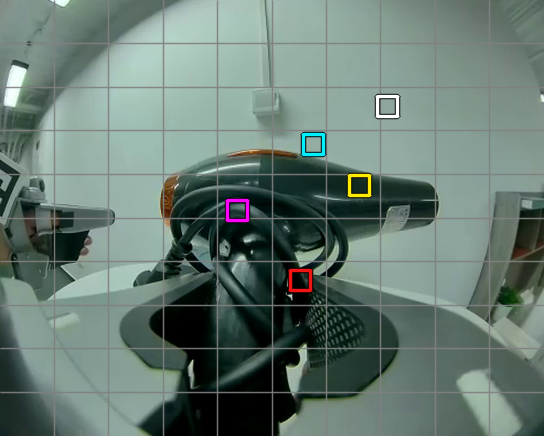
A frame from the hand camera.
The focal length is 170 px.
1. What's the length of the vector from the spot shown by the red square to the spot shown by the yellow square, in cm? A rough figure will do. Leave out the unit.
8
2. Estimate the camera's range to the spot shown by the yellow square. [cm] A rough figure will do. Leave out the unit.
12
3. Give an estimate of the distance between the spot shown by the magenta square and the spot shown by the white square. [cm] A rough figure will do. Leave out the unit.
61
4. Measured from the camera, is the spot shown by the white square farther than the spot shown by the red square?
Yes
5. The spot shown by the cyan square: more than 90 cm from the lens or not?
No
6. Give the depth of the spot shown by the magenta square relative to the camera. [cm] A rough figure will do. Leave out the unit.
10
